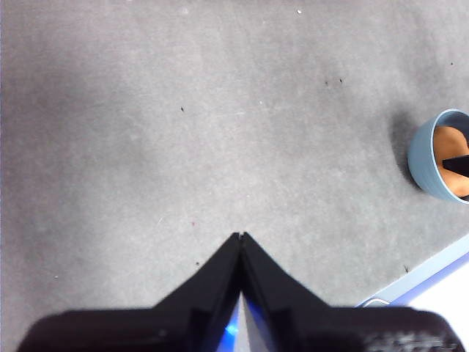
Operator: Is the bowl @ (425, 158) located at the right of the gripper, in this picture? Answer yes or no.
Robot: yes
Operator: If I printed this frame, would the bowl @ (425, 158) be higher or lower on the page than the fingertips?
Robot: higher
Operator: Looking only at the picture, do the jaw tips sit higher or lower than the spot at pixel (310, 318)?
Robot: higher
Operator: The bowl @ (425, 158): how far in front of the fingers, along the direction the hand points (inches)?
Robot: 10.9 in
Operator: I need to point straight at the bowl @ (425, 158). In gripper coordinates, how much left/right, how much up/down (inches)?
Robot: 8.6 in right / 1.9 in down
